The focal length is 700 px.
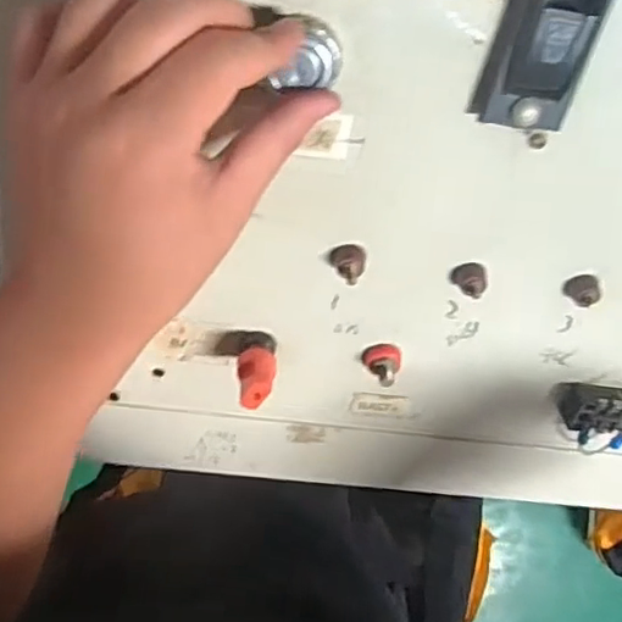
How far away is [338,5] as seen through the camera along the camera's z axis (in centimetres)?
24.9

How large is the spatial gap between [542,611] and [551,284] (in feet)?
4.379

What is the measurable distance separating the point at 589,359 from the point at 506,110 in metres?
0.167

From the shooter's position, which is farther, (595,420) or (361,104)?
(595,420)

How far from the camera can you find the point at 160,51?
0.686 ft

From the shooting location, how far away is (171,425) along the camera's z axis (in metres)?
0.406

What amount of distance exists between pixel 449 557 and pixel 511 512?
0.863 m

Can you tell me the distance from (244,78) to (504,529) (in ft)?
4.713

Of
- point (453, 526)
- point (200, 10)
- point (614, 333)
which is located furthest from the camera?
point (453, 526)

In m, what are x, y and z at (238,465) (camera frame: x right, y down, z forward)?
(-0.042, 0.089, 0.428)

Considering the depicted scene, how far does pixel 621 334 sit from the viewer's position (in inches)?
14.59

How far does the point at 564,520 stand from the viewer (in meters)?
1.495

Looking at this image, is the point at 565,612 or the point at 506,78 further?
the point at 565,612

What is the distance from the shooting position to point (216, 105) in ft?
0.705

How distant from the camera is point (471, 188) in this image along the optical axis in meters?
0.308

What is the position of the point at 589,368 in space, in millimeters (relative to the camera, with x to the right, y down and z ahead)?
(152, 30, 385)

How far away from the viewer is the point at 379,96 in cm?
27.5

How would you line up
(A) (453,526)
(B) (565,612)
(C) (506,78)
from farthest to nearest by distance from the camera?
(B) (565,612)
(A) (453,526)
(C) (506,78)

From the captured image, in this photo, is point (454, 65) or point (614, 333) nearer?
point (454, 65)

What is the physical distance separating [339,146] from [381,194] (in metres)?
0.031

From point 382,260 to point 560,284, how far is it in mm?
91

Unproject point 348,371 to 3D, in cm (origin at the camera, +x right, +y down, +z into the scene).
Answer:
(2.0, 3.1, 37.6)

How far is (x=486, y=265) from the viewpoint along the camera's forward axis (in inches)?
13.11
